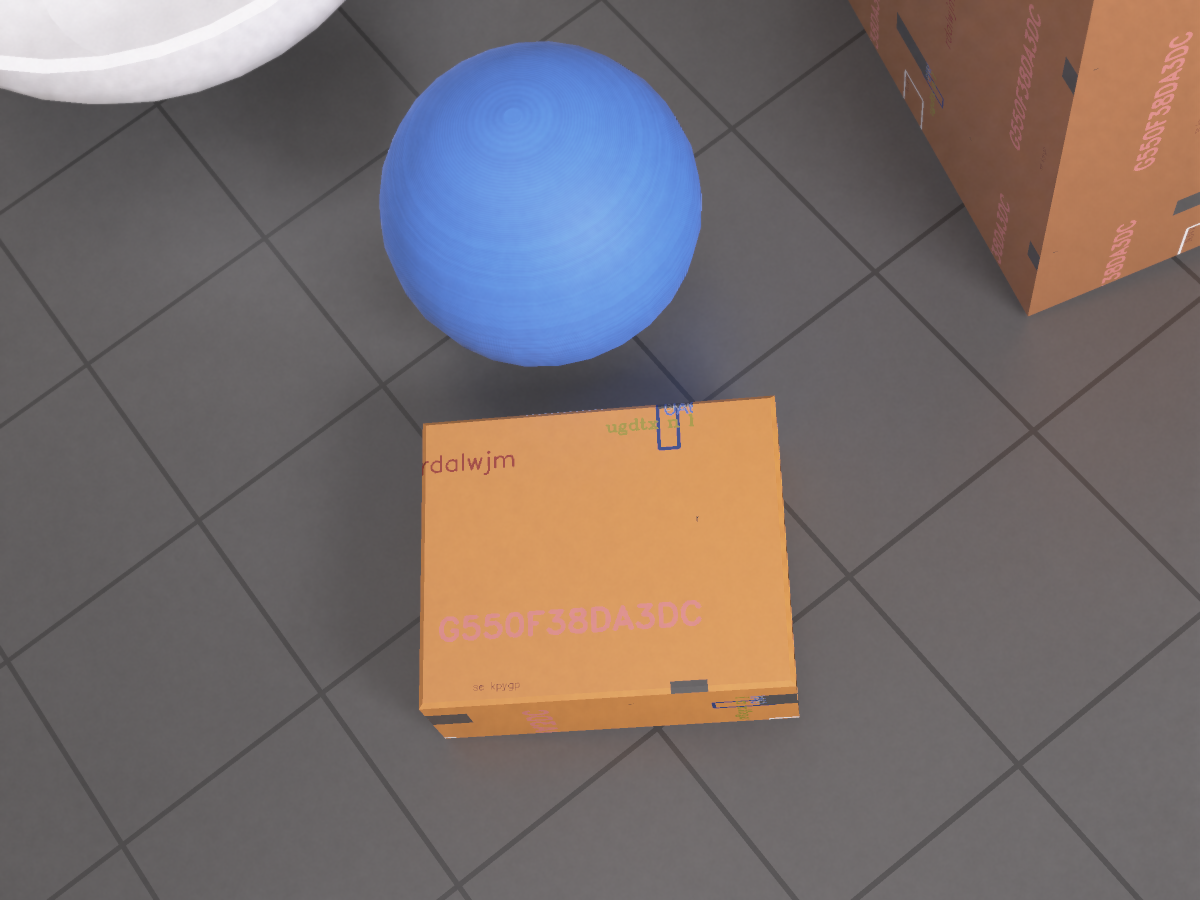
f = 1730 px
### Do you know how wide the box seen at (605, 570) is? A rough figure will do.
6 cm

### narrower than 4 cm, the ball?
No.

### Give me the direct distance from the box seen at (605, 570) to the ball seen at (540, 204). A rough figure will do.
Just about 6 cm.

